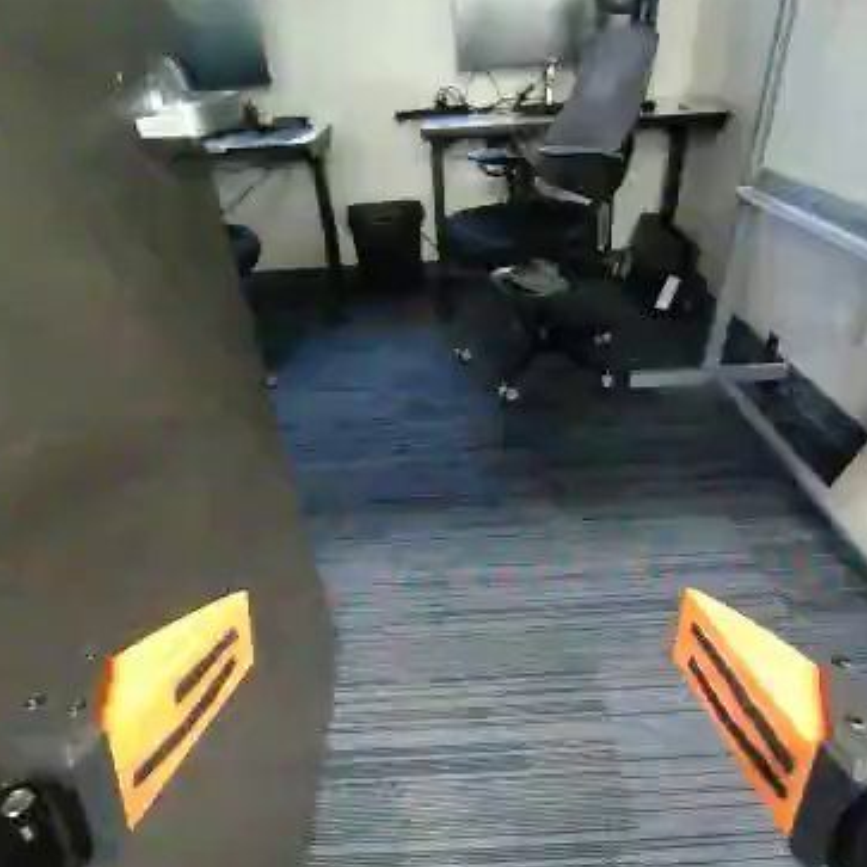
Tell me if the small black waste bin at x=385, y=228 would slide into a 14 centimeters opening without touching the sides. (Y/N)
N
